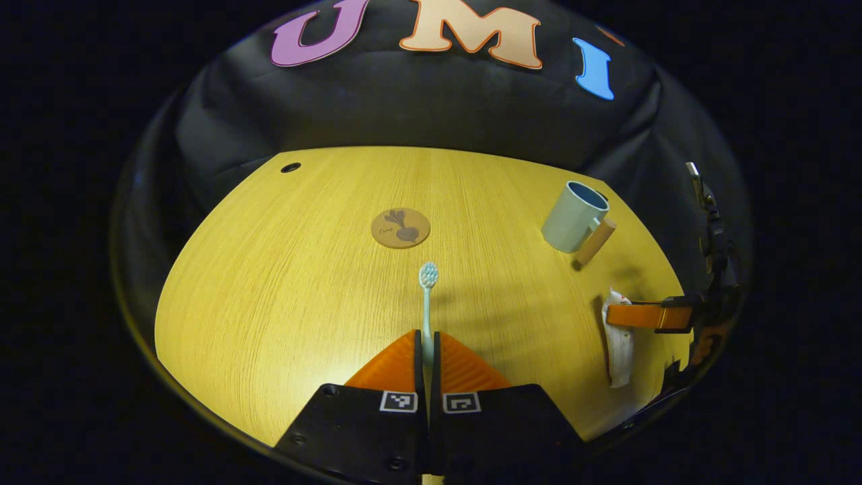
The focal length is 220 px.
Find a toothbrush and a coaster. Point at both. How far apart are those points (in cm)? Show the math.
Toothbrush: at (429, 268), depth: about 16.9 cm
Coaster: at (399, 226), depth: about 29.0 cm
Difference in the image plane: about 6.7 cm
Depth difference = 29.0 - 16.9 = 12.1 cm
Total distance = sqrt(difference in the image plane^2 + depth difference^2) = sqrt(6.7^2 + 12.1^2) = 13.8 cm
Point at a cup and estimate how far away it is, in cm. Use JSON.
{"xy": [582, 207], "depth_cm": 21.9}
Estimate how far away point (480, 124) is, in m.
0.46
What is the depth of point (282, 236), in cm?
26.2
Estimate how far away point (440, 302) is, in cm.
21.6
